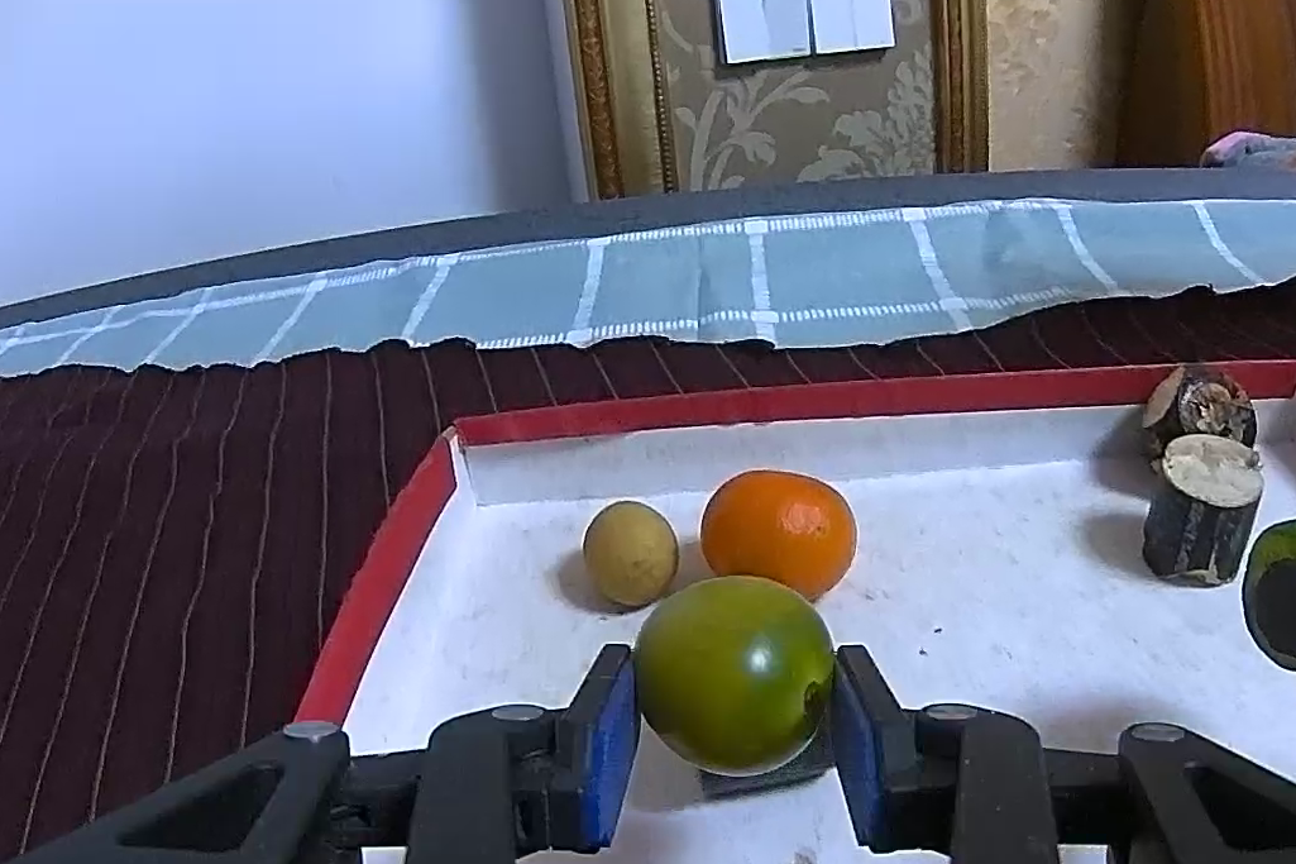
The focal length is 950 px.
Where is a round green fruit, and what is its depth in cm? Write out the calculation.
Position in the image: (736, 676)
Opposite edges: (735, 573), (735, 776)
Size in the image = 776 − 573 = 203 px
Physical size ≈ 3.2 cm
Distance = focal length × physical size ÷ size in the image = 950 × 3.2 ÷ 203 = 15.0 cm
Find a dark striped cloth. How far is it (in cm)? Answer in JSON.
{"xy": [47, 562], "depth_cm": 31.2}
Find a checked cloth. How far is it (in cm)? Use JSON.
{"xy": [742, 283], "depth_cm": 48.7}
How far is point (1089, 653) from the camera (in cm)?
24.3
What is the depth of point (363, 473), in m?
0.351
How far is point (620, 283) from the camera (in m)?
0.500
